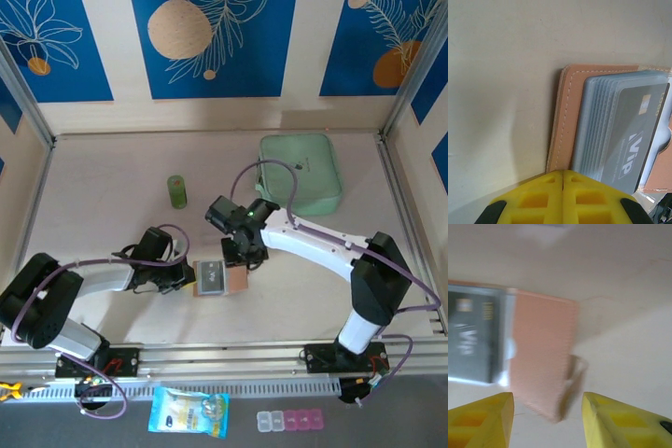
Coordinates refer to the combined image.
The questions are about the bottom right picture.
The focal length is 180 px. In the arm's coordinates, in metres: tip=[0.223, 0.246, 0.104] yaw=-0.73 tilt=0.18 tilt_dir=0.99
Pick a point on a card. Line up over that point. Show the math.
Card: pixel (467, 340)
Where the gripper would land: (550, 343)
Gap right in the image: about -0.078 m
Gap up in the image: about 0.005 m
Image right, in the arm's axes = (cos(yaw), sin(yaw)) = (cos(-0.73), sin(-0.73)) = (0.745, -0.667)
Image up, in the arm's axes = (-sin(yaw), cos(yaw)) = (0.667, 0.745)
Move = gap right * image right + gap up * image up = -0.078 * (0.745, -0.667) + 0.005 * (0.667, 0.745) = (-0.055, 0.056) m
Target = tip + move = (0.223, 0.246) + (-0.055, 0.056) = (0.168, 0.302) m
Distance to move = sqrt((-0.055)^2 + 0.056^2) = 0.078 m
Lined up before the move (within 0.02 m)? 0.078 >= 0.02, so no
